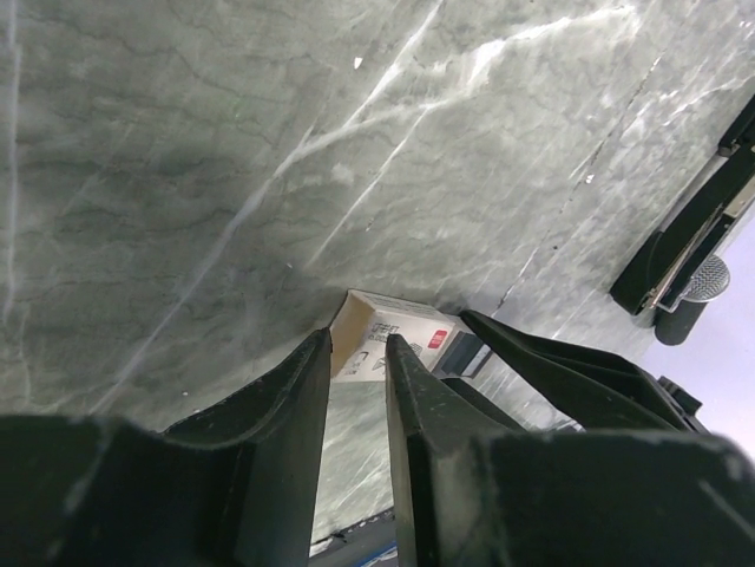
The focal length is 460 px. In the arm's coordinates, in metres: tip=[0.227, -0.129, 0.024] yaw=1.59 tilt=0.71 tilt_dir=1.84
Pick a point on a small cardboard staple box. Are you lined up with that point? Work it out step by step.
Small cardboard staple box: at (368, 318)
Where the gripper would land if it went straight down: (341, 325)
Gap right in the picture ~ 0.007 m
Gap up in the picture ~ 0.003 m
Picture right, in the arm's axes = (cos(yaw), sin(yaw)) = (cos(1.59), sin(1.59)) = (-0.019, 1.000)
Picture up, in the arm's axes = (-sin(yaw), cos(yaw)) = (-1.000, -0.019)
Move = gap right * picture right + gap up * picture up = 0.007 * (-0.019, 1.000) + 0.003 * (-1.000, -0.019) = (-0.003, 0.007) m
Goal = tip + move = (0.227, -0.129) + (-0.003, 0.007) = (0.224, -0.122) m
Length of the move = sqrt((-0.003)**2 + 0.007**2) = 0.008 m
Lined up (within 0.02 m)? 0.008 < 0.02, so yes
